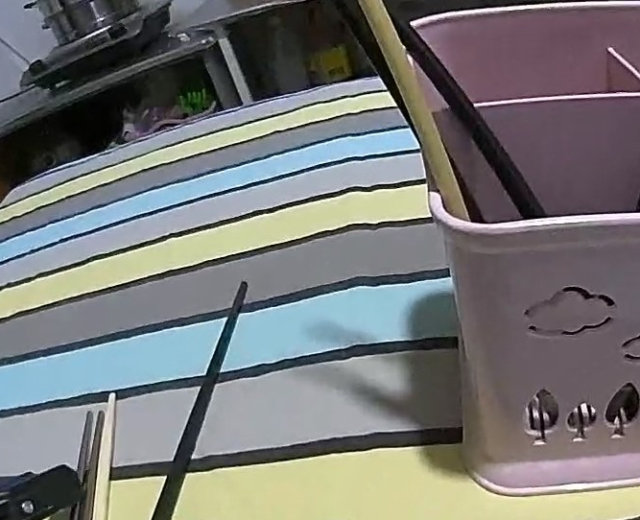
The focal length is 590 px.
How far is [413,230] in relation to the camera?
0.341m

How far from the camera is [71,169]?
657 millimetres

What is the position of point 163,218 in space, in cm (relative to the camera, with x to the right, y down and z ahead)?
(-12.1, -3.5, 45.3)

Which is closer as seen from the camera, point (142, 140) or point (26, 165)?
point (142, 140)

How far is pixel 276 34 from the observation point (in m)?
1.467

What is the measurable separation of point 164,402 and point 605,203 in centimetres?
21.6

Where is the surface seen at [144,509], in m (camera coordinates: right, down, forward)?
(-0.074, 0.103, 0.223)

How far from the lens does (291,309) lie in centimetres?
31.0

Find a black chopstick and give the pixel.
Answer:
[458,101]

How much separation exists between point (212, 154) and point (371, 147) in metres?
0.163

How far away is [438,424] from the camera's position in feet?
0.734

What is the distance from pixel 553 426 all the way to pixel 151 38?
54.27 inches

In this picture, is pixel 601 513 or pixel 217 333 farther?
pixel 217 333

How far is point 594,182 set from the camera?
0.551ft

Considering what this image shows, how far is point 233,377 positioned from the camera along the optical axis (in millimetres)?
277

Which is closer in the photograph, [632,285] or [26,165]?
[632,285]

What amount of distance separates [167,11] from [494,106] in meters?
1.498

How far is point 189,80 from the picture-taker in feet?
4.251
